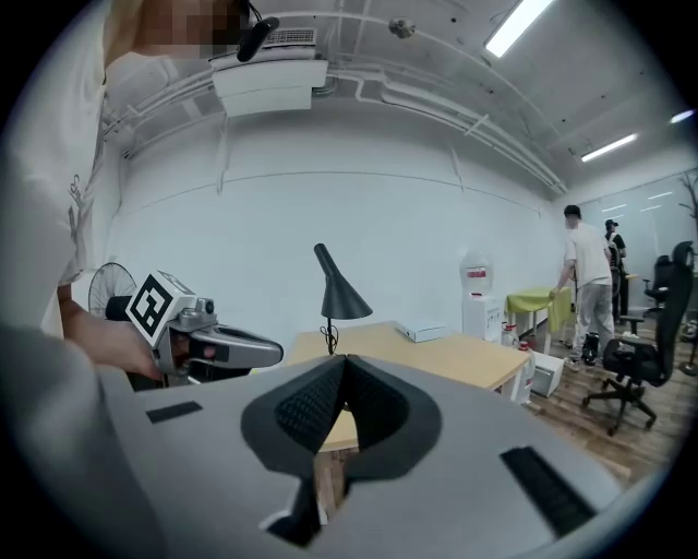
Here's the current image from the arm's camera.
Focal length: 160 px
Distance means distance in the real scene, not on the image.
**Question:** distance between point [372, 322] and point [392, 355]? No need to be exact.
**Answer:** 63 cm

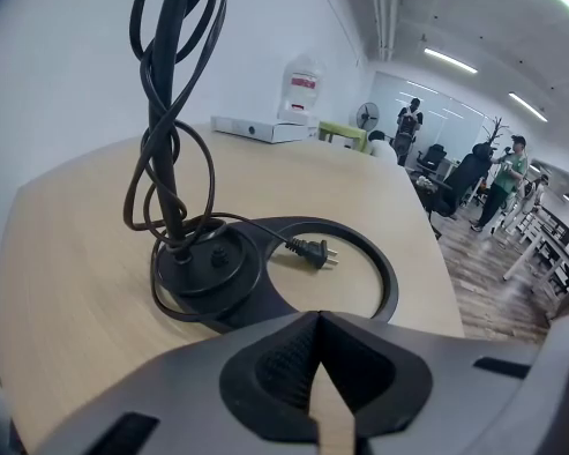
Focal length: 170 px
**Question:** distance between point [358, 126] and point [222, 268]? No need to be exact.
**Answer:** 502 cm

